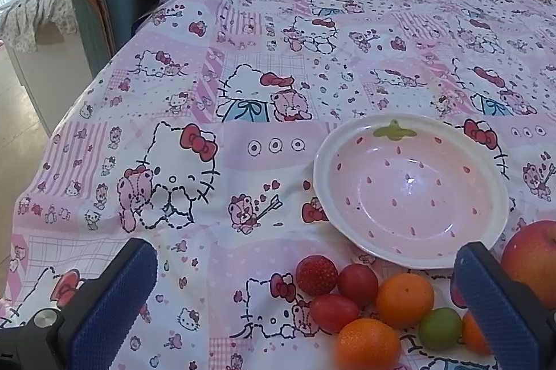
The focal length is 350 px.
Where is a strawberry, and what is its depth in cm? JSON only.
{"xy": [317, 275], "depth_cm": 24.3}
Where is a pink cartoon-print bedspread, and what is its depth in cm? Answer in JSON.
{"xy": [200, 95], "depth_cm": 39.6}
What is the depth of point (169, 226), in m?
0.27
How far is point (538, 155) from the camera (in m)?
0.36
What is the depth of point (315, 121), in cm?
38.9
